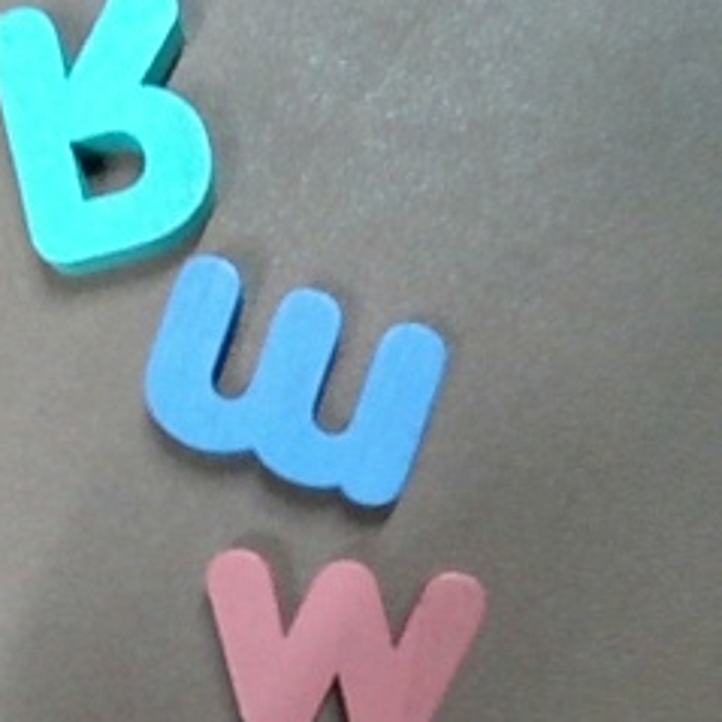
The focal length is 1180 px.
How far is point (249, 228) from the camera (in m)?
0.158
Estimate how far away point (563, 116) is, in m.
0.156
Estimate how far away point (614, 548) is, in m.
0.155
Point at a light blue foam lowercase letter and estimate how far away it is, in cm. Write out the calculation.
Pixel: (107, 101)
Edges: (85, 41), (135, 259)
Span in the image = √((135 - 85)² + (259 - 41)²) = 224 px
Physical span ≈ 2.9 cm
Distance = focal length × physical span / span in the image = 1180 × 2.9 / 224 = 15.3 cm
